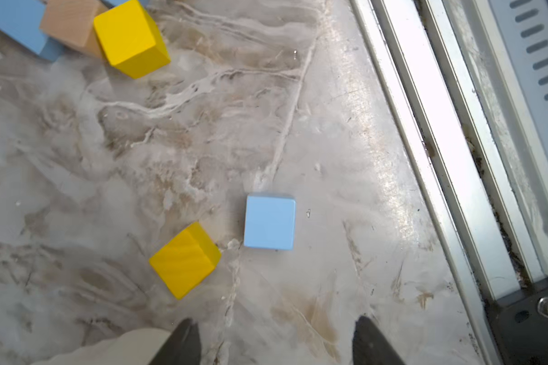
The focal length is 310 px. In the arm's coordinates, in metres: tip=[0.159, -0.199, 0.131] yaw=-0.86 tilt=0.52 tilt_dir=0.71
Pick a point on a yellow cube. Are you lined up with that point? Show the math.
Yellow cube: pixel (184, 261)
Where the gripper would land: (278, 253)
Gap right in the image: about -0.057 m
Gap up in the image: about -0.003 m
Image right, in the arm's axes = (cos(yaw), sin(yaw)) = (cos(-0.86), sin(-0.86)) = (0.652, -0.758)
Image up, in the arm's axes = (-sin(yaw), cos(yaw)) = (0.758, 0.652)
Move = gap right * image right + gap up * image up = -0.057 * (0.652, -0.758) + (-0.003) * (0.758, 0.652) = (-0.039, 0.041) m
New position = tip + move = (0.159, -0.199) + (-0.039, 0.041) = (0.120, -0.158) m
Distance to move = sqrt((-0.039)^2 + 0.041^2) = 0.057 m
Lined up (within 0.02 m)? 0.057 >= 0.02, so no
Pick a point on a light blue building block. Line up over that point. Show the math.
Light blue building block: pixel (2, 4)
Where the gripper would land: (278, 253)
Gap right in the image: about -0.179 m
Gap up in the image: about 0.150 m
Image right, in the arm's axes = (cos(yaw), sin(yaw)) = (cos(-0.86), sin(-0.86)) = (0.652, -0.758)
Image up, in the arm's axes = (-sin(yaw), cos(yaw)) = (0.758, 0.652)
Move = gap right * image right + gap up * image up = -0.179 * (0.652, -0.758) + 0.150 * (0.758, 0.652) = (-0.003, 0.233) m
New position = tip + move = (0.159, -0.199) + (-0.003, 0.233) = (0.156, 0.034) m
Distance to move = sqrt((-0.003)^2 + 0.233^2) = 0.233 m
Already lined up (within 0.02 m)? 0.233 >= 0.02, so no
